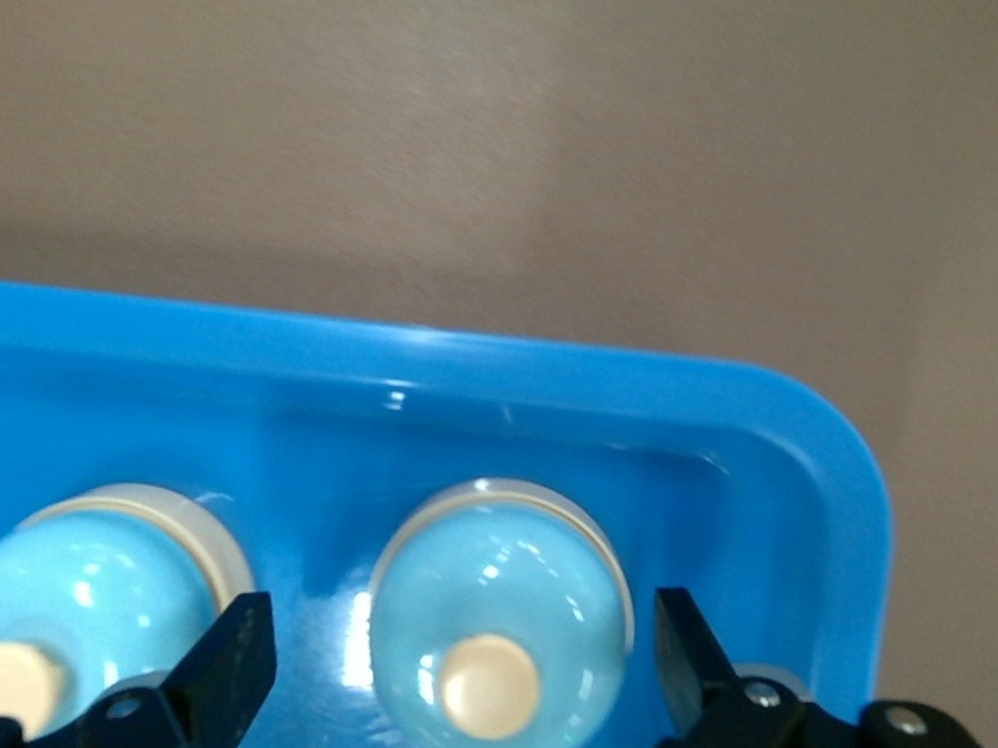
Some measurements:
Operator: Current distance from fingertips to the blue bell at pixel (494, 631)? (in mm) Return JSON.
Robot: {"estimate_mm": 36}
